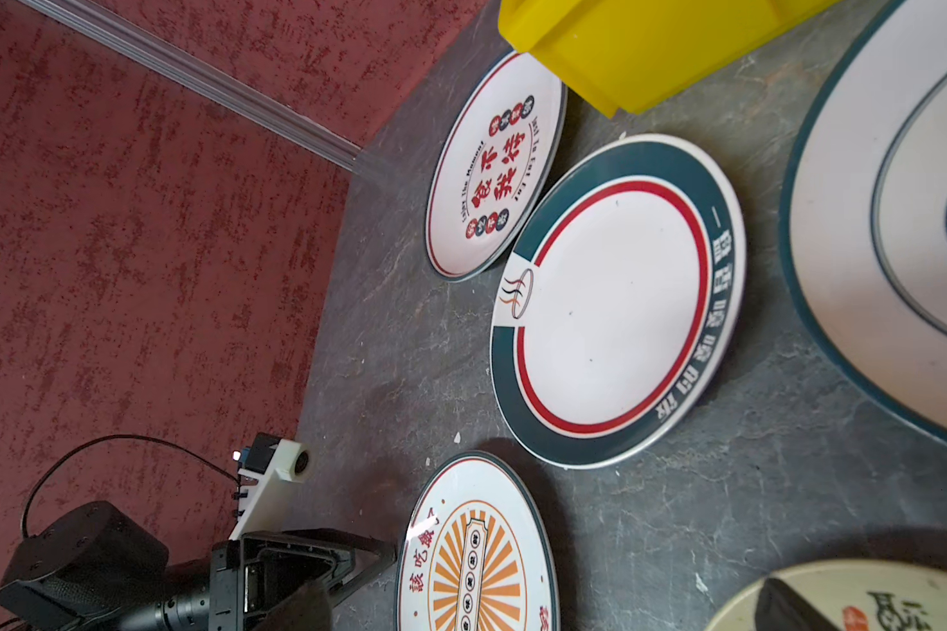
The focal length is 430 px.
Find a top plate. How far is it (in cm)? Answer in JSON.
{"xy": [622, 286], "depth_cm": 24.9}
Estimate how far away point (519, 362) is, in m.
0.298
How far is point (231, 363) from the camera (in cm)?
72.3
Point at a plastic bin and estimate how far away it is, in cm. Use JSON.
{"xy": [630, 45], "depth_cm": 22.3}
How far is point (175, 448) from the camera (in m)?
0.664
